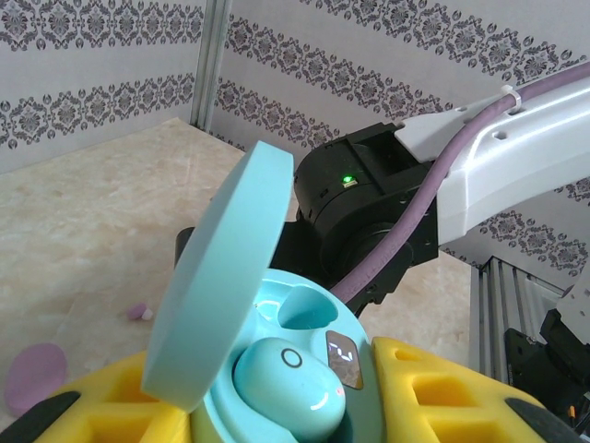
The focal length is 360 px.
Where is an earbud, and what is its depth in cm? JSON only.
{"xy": [279, 378], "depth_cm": 6.8}
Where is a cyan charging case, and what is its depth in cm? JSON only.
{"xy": [226, 302], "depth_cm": 5.6}
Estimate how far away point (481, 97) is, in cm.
63.1
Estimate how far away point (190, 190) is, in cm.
62.6
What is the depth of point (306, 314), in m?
0.106
